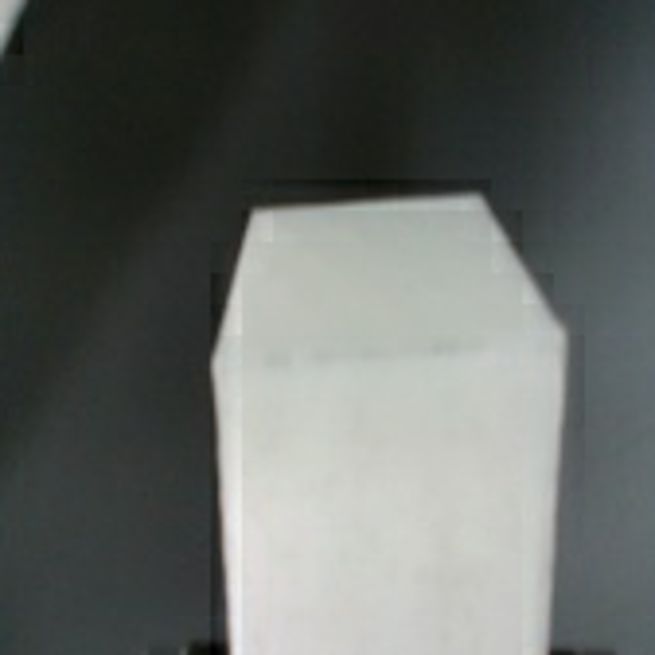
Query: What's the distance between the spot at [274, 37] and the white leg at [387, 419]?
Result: Around 67 millimeters.
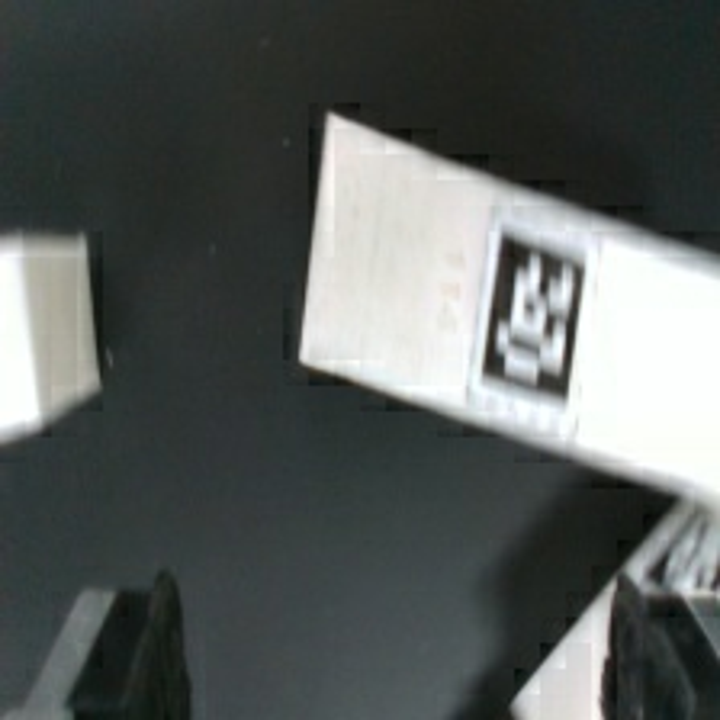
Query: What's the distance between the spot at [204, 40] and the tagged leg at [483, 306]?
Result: Around 79 millimeters.
